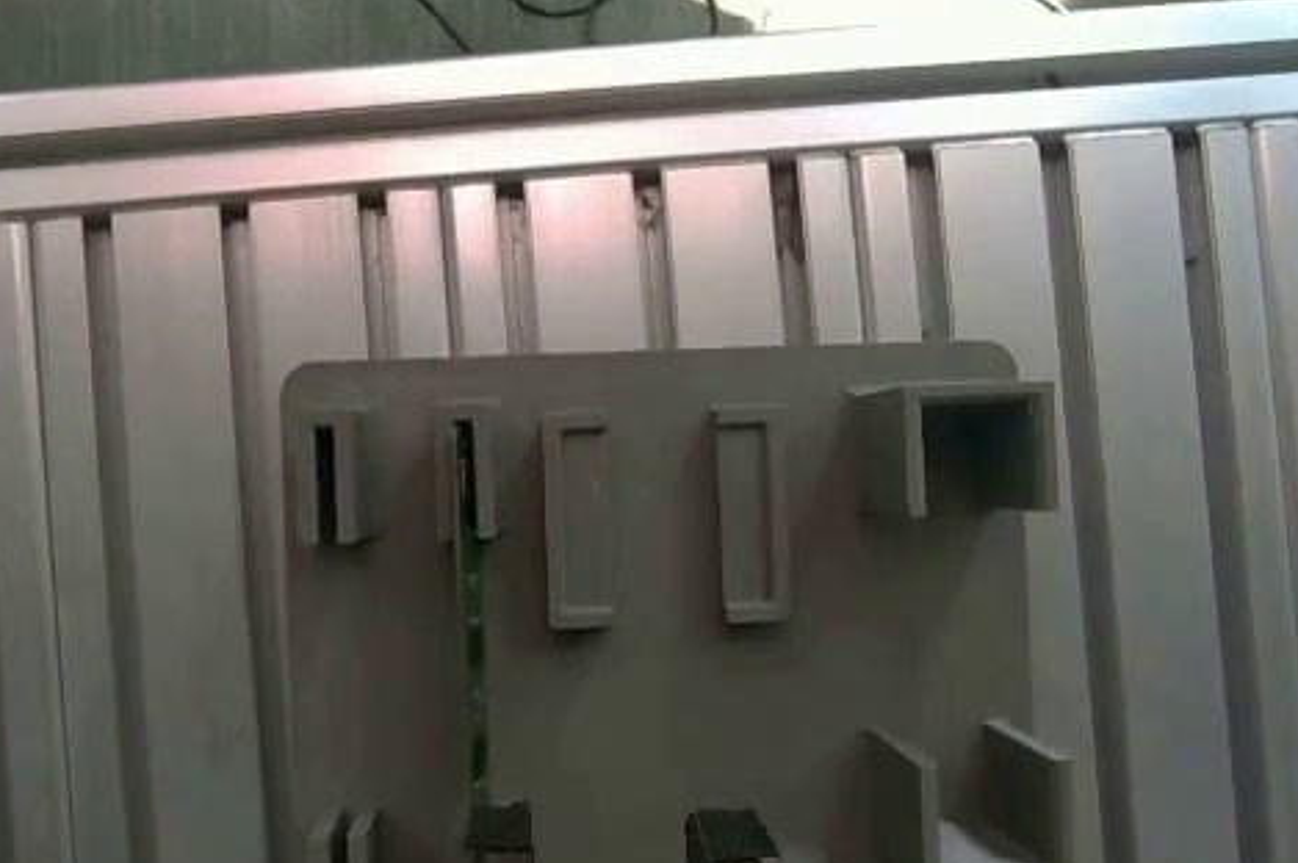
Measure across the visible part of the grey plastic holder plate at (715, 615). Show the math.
Actual size ~ 20.6 cm
Opposite edges: (289, 710), (1028, 710)
Size in the image = 1028 - 289 = 739 px
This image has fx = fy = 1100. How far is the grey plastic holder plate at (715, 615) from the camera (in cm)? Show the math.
Depth = focal length * actual size / size in the image = 1100 * 20.6 / 739 = 30.7 cm
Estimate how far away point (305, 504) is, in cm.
28.5
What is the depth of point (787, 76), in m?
0.317
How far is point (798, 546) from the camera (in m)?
0.306
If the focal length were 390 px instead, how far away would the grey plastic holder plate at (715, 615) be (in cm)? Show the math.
Depth = focal length * actual size / size in the image = 390 * 20.6 / 739 = 10.9 cm
